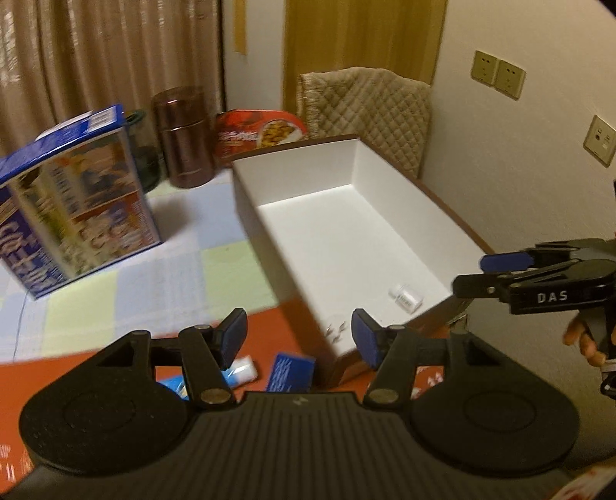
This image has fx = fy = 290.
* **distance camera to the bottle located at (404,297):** 38.1 centimeters
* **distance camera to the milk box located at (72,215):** 31.1 centimeters
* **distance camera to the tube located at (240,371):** 28.9 centimeters
